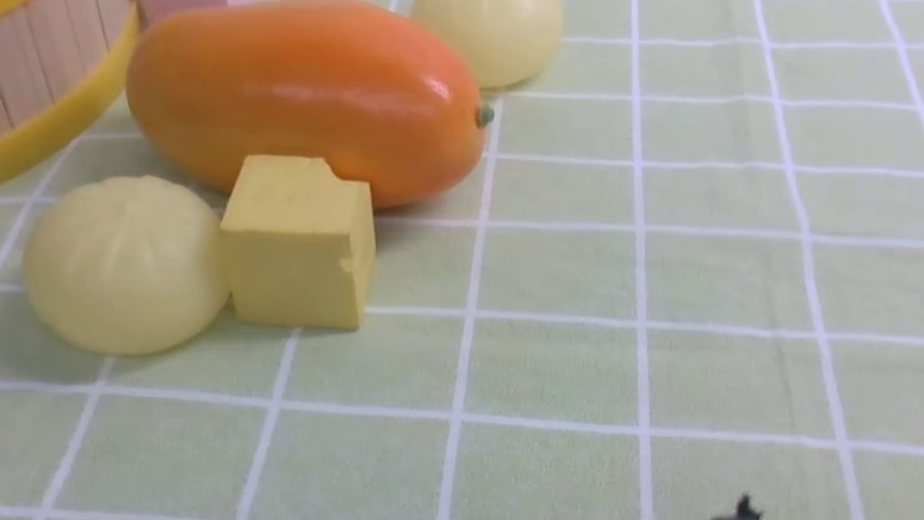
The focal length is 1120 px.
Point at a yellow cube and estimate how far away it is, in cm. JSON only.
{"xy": [297, 216], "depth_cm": 28.8}
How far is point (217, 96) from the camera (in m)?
0.319
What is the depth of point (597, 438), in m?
0.274
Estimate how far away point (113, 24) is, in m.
0.392
